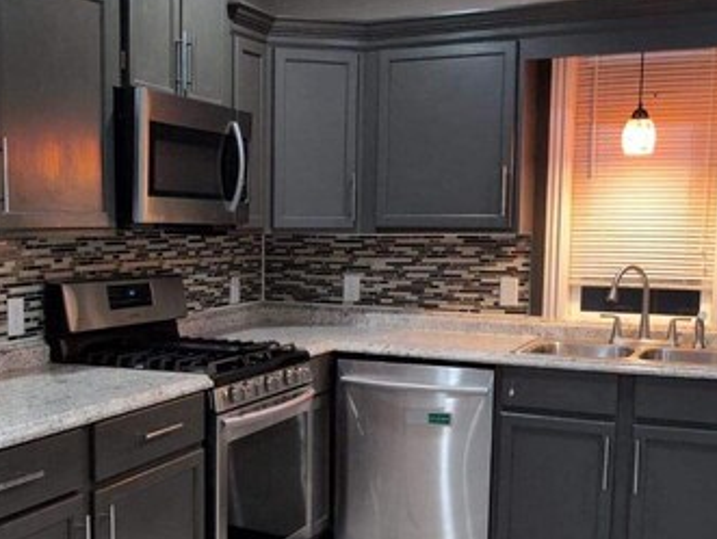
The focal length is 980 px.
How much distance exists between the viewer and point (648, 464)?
11.3 ft

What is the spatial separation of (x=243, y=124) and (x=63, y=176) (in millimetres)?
1053

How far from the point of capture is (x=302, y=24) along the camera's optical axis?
3995 millimetres

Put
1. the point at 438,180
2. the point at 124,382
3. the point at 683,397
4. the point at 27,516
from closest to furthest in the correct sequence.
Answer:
the point at 27,516
the point at 124,382
the point at 683,397
the point at 438,180

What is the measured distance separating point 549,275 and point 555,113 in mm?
667

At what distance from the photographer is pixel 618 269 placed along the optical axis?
4.12 m

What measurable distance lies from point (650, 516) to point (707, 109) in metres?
1.60

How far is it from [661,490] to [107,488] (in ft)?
6.47

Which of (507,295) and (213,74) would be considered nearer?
(213,74)

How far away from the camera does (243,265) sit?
4.44 meters

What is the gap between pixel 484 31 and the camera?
393cm

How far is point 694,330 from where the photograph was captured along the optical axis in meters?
3.92

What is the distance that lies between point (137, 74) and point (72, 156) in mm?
421

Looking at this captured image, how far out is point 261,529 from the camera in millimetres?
3180

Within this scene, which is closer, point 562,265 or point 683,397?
point 683,397

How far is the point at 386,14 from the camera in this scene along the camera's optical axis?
4.36 meters

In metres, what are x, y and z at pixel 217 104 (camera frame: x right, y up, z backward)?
(-0.50, 0.57, -3.42)

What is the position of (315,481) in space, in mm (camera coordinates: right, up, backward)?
(-165, -805, -3662)

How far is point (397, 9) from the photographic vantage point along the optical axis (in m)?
4.34

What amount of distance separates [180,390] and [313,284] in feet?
6.14

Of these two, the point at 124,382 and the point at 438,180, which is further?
the point at 438,180

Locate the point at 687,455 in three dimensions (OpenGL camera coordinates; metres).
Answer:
(1.10, -0.63, -3.39)

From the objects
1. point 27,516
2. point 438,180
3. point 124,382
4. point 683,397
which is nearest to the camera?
point 27,516
